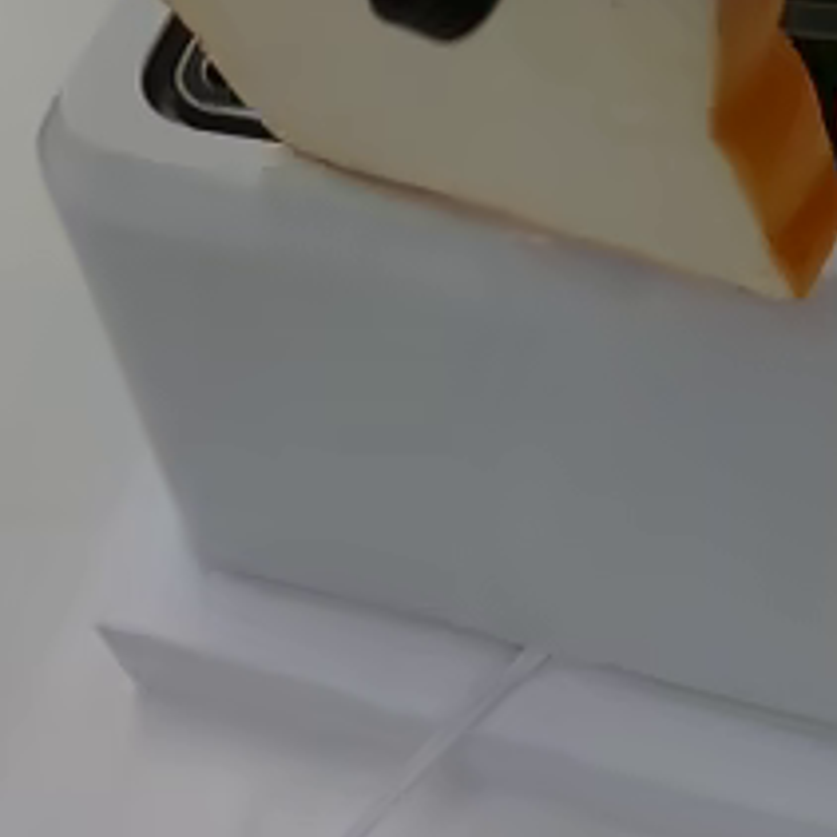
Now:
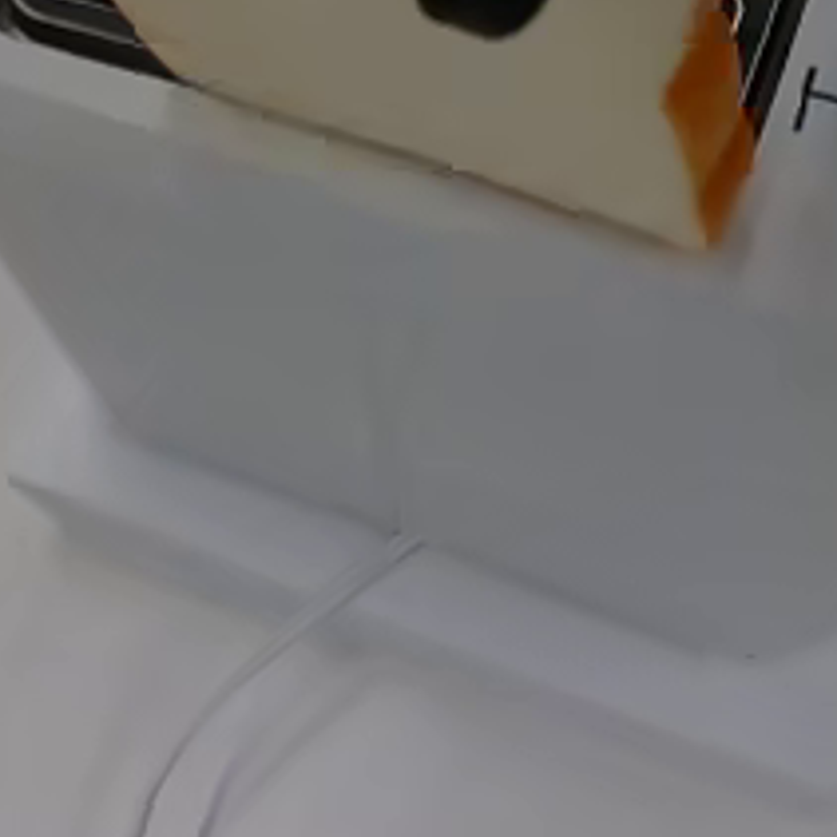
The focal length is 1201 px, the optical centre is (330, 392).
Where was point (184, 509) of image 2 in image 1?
[289, 643]
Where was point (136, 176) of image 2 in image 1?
[313, 246]
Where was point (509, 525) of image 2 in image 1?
[657, 616]
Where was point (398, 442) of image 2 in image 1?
[547, 527]
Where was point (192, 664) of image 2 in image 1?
[298, 819]
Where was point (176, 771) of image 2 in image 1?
out of view
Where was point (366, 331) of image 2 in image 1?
[541, 392]
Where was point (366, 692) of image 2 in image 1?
[491, 833]
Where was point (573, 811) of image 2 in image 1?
out of view
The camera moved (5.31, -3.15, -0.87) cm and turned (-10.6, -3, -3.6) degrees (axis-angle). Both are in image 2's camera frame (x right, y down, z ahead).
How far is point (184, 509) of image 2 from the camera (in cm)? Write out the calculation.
Same point in image 1: (289, 643)
Lens distortion: small
With the camera's turn undone = (289, 643) rotated by (10.6, 3, 3.6) degrees = (344, 416)
Disparity in x = 344 − 184 = 160 px
Pixels from centre = 344 − 330 = 14 px
Depth = (focal length × move right − pixels from centre × move ahead) ÷ disparity = (1201 × 5.31 − 14 × (-0.87)) ÷ 160 = (6377.31 − (-12.18)) ÷ 160 = 6389.49 ÷ 160 = 39.9 cm
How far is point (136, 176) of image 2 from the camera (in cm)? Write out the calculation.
Same point in image 1: (313, 246)
Lens distortion: small
With the camera's turn undone = (313, 246) rotated by (10.6, 3, 3.6) degrees = (393, 14)
Disparity in x = 393 − 136 = 257 px
Pixels from centre = 393 − 330 = 63 px
Depth = (focal length × move right − pixels from centre × move ahead) ÷ disparity = (1201 × 5.31 − 63 × (-0.87)) ÷ 257 = (6377.31 − (-54.81)) ÷ 257 = 6432.12 ÷ 257 = 25.0 cm
